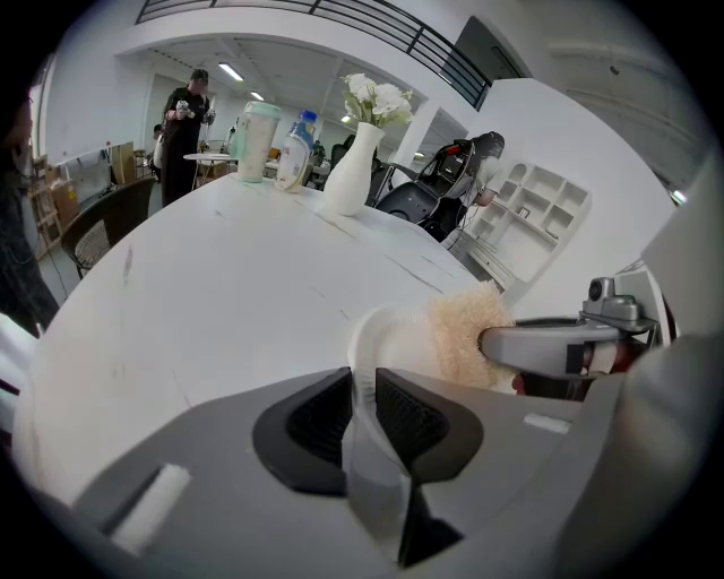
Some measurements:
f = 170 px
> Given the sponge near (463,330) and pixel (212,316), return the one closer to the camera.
Closer: pixel (212,316)
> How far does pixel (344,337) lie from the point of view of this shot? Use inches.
About 5.4 in.
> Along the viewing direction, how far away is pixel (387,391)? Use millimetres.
I'd say 91 mm.
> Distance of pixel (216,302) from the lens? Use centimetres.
Maybe 11.0 cm.
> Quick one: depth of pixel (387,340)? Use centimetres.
Looks like 14.8 cm.
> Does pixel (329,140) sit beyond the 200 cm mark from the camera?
yes
